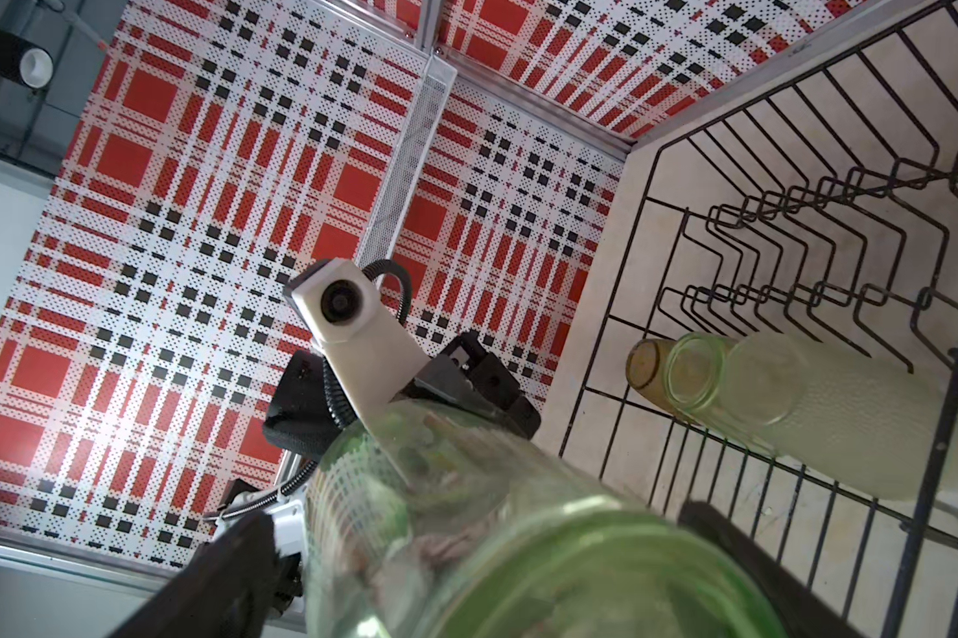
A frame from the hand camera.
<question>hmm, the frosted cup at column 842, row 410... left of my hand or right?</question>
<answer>Right</answer>
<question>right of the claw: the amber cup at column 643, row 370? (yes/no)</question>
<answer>Yes</answer>
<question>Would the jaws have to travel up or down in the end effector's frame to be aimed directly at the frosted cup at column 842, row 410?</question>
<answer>Down</answer>
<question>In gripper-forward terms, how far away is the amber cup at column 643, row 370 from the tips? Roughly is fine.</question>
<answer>Approx. 29 cm</answer>
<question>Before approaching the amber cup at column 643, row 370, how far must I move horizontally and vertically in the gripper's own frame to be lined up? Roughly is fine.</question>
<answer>17 cm to the right, 17 cm down</answer>
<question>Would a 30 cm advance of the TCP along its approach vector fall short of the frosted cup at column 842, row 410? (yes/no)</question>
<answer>No</answer>
